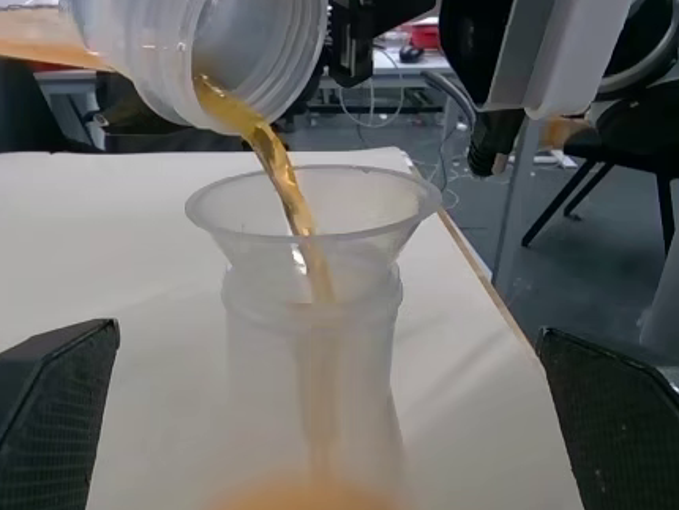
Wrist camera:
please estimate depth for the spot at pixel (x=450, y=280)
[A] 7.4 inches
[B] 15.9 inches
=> B
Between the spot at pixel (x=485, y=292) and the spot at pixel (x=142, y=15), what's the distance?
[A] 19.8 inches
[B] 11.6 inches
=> B
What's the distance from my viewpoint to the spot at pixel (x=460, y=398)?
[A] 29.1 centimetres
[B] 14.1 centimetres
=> A
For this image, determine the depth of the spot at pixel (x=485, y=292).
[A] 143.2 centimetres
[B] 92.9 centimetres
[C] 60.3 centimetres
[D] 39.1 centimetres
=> D
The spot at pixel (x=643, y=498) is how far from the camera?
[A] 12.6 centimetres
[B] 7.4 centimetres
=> B
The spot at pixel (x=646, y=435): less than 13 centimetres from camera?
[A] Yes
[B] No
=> A
